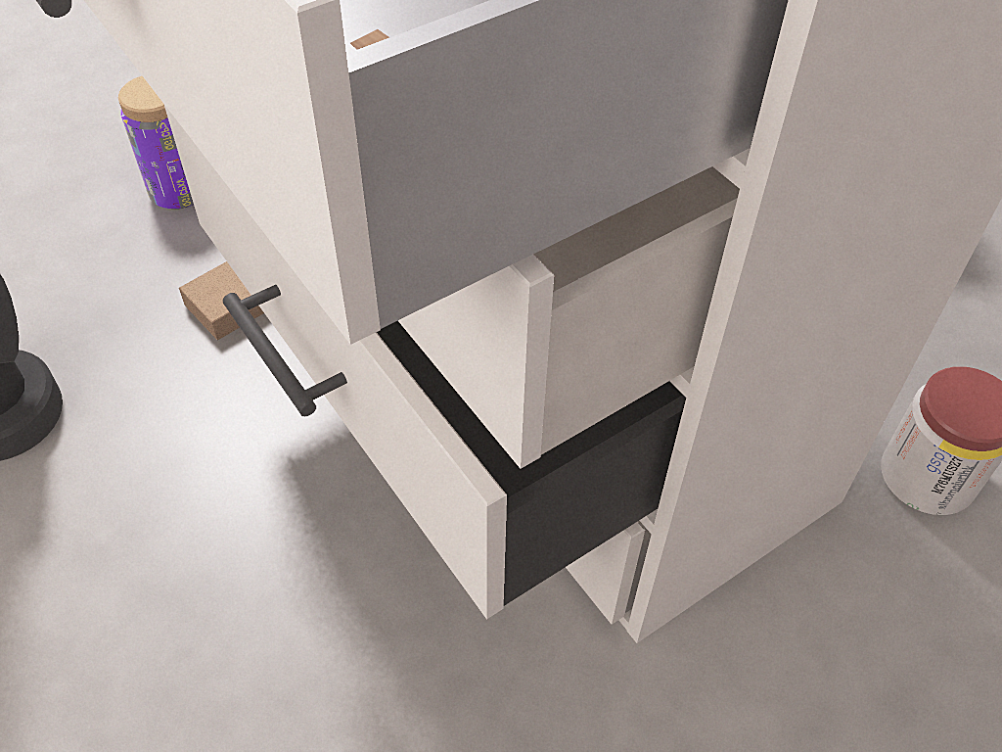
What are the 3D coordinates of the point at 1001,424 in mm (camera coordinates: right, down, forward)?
(374, 36, 766)

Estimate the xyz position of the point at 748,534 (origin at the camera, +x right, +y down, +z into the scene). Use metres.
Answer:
(0.180, 0.115, 0.746)

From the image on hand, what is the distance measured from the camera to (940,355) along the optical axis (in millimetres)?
946

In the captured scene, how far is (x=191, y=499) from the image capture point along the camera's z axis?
842 mm

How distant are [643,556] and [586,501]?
14.4 centimetres

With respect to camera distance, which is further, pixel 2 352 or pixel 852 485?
pixel 852 485

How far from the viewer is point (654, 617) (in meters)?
0.749

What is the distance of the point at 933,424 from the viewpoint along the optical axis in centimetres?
77.4

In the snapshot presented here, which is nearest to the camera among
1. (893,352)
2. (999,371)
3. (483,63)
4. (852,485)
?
(483,63)

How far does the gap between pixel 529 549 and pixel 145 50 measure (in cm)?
32.5

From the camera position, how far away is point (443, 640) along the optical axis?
76.9 cm

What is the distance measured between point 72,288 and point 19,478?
215mm

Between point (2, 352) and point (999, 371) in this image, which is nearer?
point (2, 352)

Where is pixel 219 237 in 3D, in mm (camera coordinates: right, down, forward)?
(-211, -104, 769)

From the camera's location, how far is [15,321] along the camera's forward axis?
833 mm

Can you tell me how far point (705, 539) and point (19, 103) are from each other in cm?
92.6

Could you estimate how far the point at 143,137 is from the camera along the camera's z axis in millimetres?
976

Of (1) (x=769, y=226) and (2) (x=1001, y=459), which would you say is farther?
(2) (x=1001, y=459)

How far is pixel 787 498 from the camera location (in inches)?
29.31

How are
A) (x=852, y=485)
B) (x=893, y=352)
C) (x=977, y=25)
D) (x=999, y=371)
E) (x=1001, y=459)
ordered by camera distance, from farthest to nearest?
(x=999, y=371) → (x=852, y=485) → (x=1001, y=459) → (x=893, y=352) → (x=977, y=25)

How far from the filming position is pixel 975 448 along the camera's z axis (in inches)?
30.13

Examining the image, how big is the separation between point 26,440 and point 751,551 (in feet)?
1.959

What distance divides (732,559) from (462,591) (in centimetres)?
20.7
